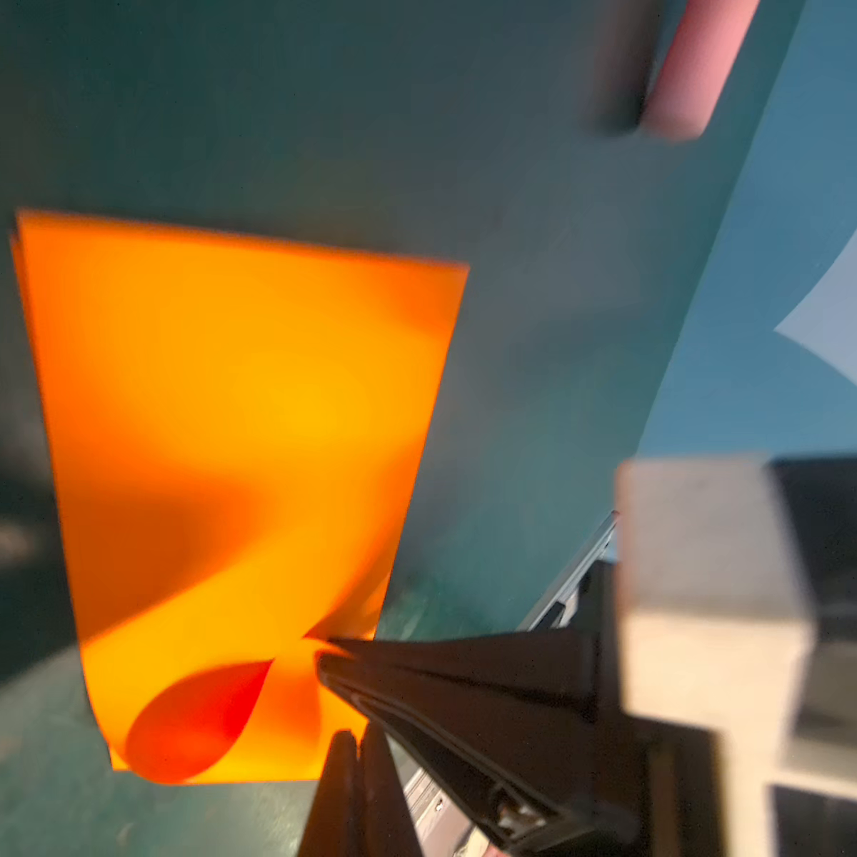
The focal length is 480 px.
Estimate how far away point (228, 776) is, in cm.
13.6
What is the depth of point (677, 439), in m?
0.544
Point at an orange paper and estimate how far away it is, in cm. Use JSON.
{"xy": [239, 364], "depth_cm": 9.3}
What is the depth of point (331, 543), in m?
0.139
